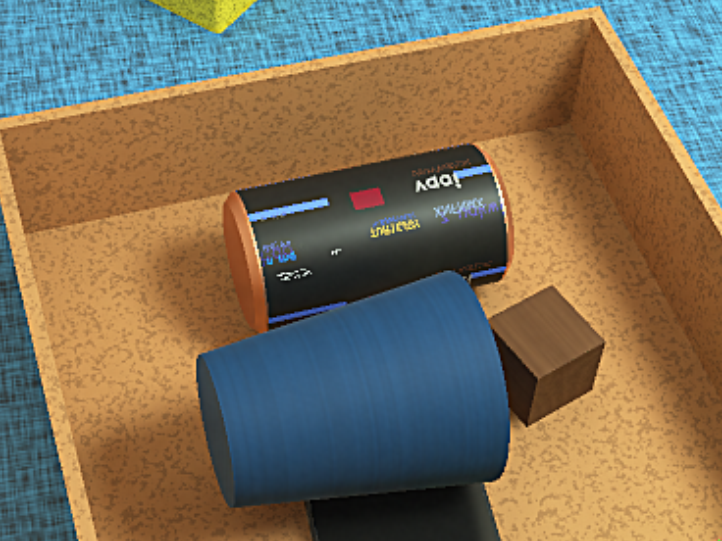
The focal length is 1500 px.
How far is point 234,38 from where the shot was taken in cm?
82.7

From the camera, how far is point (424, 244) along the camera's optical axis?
66.5 centimetres

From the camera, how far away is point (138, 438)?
0.657m

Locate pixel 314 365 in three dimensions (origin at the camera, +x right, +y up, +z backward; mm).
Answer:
(-18, -37, -574)

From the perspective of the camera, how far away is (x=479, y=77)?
0.743 meters

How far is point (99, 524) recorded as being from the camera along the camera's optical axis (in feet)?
2.062

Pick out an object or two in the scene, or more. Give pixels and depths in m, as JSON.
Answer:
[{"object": "cup", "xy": [360, 400], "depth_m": 0.571}, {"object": "can", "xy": [365, 232], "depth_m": 0.658}]

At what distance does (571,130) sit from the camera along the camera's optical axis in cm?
78.8

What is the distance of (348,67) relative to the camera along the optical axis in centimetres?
71.0

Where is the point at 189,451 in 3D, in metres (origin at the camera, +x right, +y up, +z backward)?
(-0.075, -0.079, -0.653)

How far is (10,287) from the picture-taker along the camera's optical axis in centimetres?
71.1
